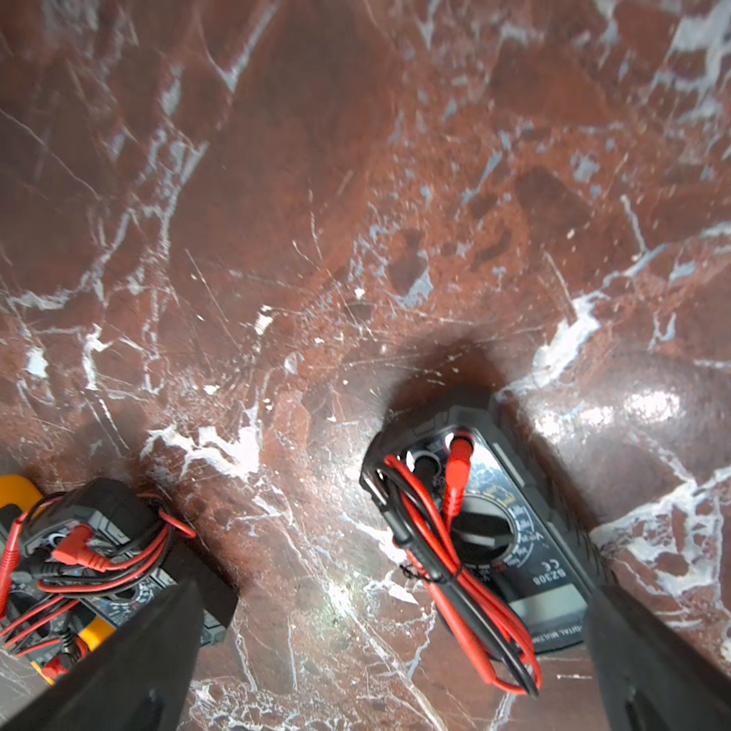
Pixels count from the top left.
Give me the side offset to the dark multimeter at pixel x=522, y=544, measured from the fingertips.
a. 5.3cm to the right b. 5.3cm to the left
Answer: a.
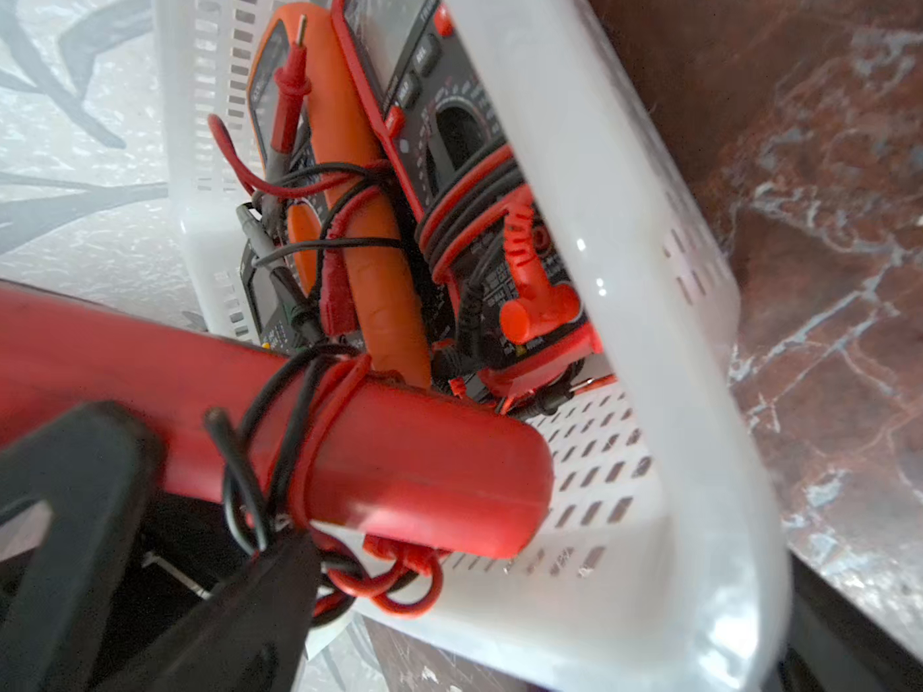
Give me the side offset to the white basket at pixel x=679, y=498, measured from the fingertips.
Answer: 1.9cm to the right
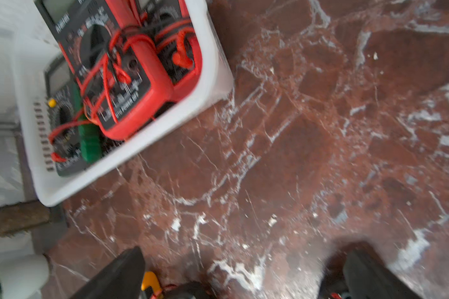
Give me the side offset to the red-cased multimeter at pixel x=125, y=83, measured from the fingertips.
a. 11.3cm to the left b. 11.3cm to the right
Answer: a.
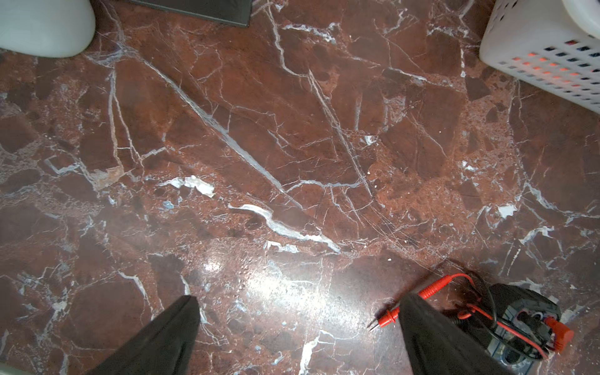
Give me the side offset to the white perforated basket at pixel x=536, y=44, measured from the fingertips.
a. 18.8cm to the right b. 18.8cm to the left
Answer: a.
